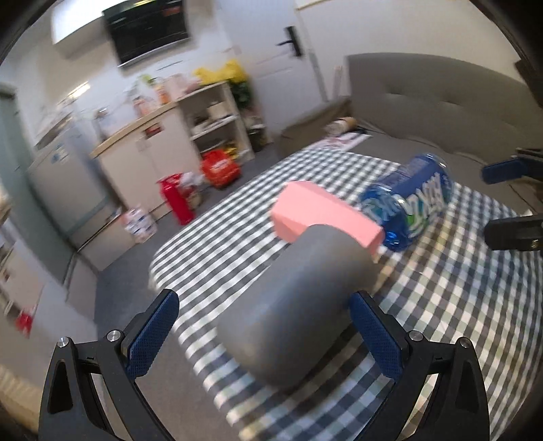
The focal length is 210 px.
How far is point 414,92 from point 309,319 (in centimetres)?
106.9

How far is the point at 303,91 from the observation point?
51.14 inches

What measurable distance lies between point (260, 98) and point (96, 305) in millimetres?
2263

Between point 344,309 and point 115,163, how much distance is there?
168.8 centimetres

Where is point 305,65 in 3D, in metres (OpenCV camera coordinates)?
(0.292, -1.175, 1.105)

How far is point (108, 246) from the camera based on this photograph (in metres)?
1.322

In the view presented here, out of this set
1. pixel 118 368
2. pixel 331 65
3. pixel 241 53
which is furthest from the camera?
pixel 241 53

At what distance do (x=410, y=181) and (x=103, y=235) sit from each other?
177.5 centimetres

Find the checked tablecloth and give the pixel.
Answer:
(457,322)

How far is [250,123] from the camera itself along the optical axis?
1941 millimetres

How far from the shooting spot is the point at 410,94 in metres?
0.621

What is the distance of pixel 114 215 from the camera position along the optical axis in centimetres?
128.9

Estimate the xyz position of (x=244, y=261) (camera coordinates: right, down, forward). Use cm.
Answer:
(-2.2, 3.3, 23.5)

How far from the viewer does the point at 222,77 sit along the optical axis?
4.855 feet

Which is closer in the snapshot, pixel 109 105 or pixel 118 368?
pixel 118 368

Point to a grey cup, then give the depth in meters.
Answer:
(299,305), 0.106 meters

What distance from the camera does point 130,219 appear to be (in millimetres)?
1319

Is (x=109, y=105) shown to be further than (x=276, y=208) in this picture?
Yes

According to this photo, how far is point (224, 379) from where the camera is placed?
13.9 centimetres
